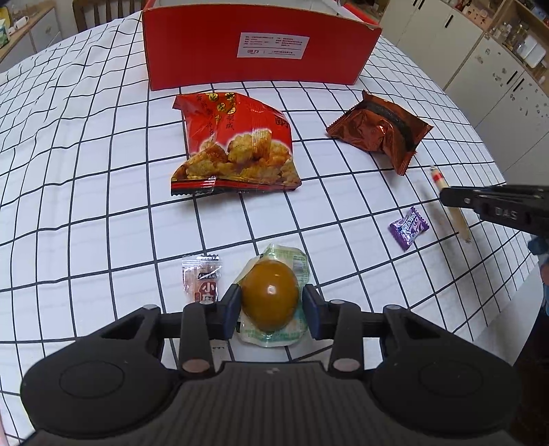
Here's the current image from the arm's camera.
Prompt: What's the camera depth reading for point x=291, y=253 in centimetres? Leave out the unit.
Response: 16.4

Prompt: Looking at this photo, is point x=445, y=278 or point x=280, y=300 farther from where the picture was taken?
Response: point x=445, y=278

Prompt: Point x=291, y=253 and point x=455, y=53: distance in centimetres? Leave out the unit.
Response: 225.0

Prompt: Tell which is farther away: point x=347, y=75 or point x=455, y=53.
Response: point x=455, y=53

Prompt: Looking at this photo, would you say point x=404, y=425 is nearer to the camera than point x=255, y=326? (Y/N)
Response: Y.

